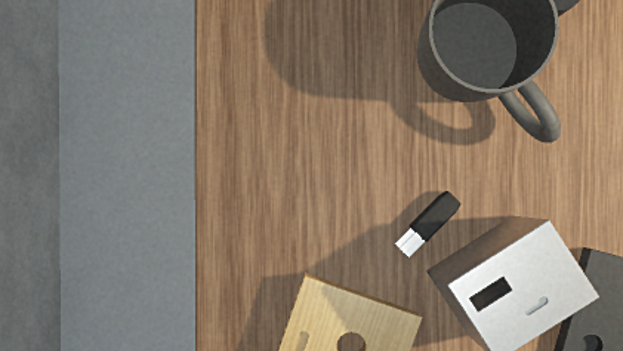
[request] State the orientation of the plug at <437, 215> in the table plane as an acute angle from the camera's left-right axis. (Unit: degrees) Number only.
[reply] 46
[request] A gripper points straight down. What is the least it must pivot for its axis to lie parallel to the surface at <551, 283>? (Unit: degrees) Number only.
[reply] 90
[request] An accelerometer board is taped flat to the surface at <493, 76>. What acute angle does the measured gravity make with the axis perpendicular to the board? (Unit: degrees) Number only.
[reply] 0
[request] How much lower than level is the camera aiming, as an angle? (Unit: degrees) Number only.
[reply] 88
